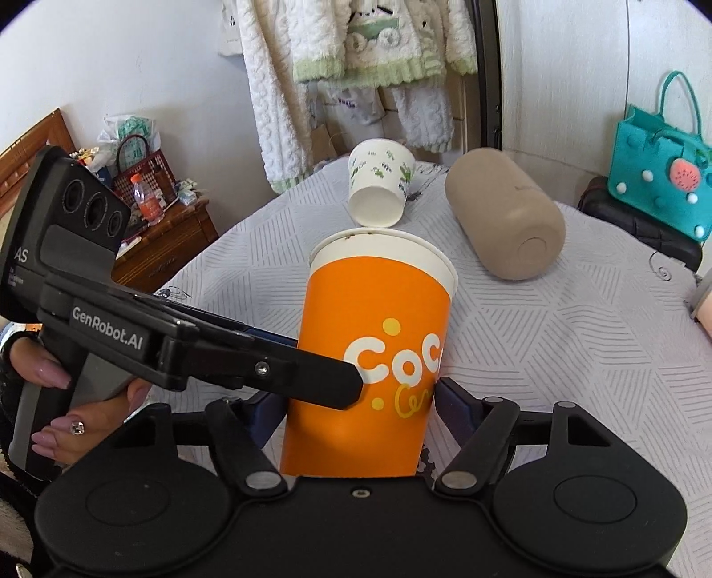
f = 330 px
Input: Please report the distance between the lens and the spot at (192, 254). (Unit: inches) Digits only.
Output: 39.2
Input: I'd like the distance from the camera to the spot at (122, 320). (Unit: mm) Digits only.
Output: 83
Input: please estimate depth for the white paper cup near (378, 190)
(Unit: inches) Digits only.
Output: 11.4
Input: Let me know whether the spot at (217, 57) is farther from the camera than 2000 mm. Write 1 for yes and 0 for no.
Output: 0
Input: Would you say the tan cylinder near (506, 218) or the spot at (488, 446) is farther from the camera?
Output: tan cylinder near (506, 218)
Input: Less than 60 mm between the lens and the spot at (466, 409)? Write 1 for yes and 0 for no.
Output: 0
